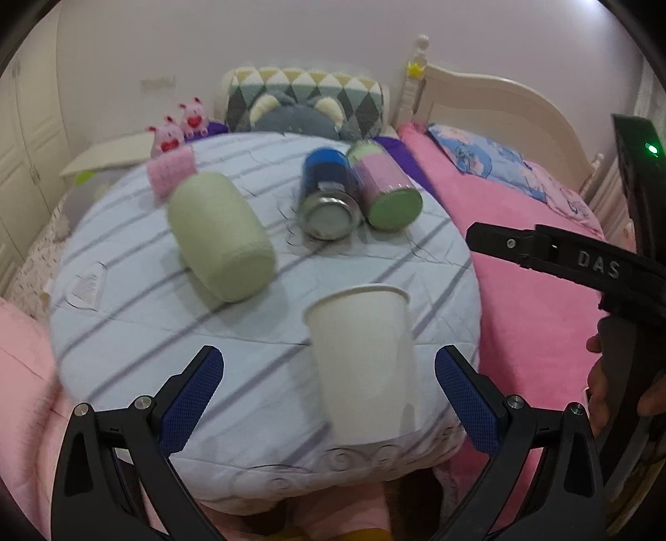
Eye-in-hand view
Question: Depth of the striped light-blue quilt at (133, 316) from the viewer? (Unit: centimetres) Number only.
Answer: 17.5

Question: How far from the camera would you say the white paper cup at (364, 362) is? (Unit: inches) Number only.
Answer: 5.4

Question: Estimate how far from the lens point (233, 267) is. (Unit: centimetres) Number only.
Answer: 17.2

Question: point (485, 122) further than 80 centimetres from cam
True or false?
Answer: True

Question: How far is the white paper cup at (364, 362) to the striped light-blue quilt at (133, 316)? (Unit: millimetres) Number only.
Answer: 193

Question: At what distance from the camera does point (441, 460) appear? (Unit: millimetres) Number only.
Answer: 171

